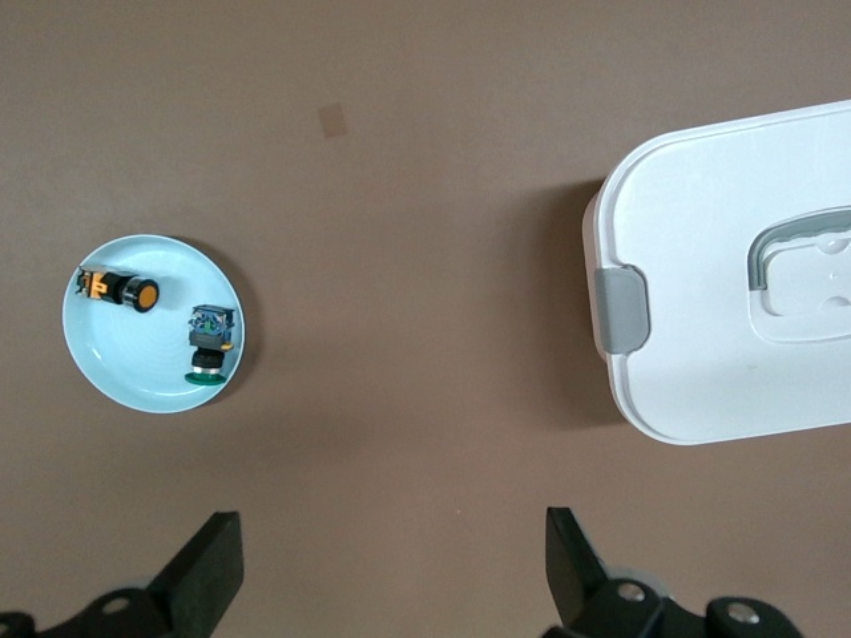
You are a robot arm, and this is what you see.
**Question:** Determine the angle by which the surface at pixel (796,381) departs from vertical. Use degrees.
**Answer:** 88 deg

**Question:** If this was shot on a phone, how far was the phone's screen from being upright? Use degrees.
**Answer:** 80 deg

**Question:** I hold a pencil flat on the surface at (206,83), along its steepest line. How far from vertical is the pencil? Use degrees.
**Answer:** 90 deg

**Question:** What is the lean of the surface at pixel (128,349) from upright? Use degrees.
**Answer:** 89 deg

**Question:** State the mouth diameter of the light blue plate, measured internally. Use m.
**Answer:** 0.17 metres

